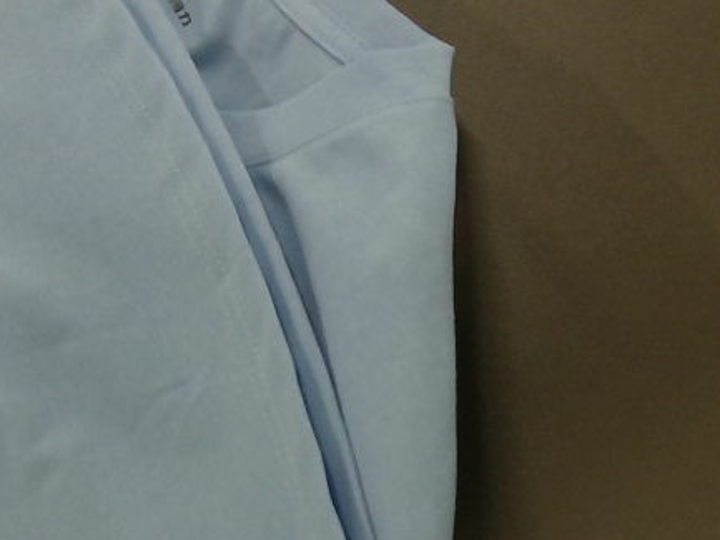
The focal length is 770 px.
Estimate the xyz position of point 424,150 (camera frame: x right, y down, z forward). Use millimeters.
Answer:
(19, -35, 225)

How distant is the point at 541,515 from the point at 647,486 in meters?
0.030

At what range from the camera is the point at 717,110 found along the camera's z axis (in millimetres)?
222

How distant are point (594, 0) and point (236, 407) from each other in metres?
0.159

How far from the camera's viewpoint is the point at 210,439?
0.226 m

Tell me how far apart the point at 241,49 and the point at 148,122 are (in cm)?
3.8

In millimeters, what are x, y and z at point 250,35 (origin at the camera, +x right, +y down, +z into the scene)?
(-35, -75, 248)

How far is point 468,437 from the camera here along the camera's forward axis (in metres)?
0.222

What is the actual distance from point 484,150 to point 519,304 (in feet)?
0.155

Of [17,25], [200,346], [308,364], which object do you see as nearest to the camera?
[308,364]

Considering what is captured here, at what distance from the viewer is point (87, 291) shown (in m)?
0.247

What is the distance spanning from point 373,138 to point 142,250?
0.269ft

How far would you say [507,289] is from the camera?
0.739 ft

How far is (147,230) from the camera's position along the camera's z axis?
24.5cm

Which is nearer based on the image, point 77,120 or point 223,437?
point 223,437

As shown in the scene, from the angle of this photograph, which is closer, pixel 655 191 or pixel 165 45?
pixel 655 191

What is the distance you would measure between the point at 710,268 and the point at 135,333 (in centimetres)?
17.3

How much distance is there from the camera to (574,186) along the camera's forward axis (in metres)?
0.226

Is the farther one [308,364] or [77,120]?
[77,120]

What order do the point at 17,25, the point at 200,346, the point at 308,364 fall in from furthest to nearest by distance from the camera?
the point at 17,25, the point at 200,346, the point at 308,364

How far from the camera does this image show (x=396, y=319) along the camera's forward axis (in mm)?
201

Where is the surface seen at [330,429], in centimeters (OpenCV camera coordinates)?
(-0.8, 4.2, 20.0)

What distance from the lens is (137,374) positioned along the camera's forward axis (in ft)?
0.792
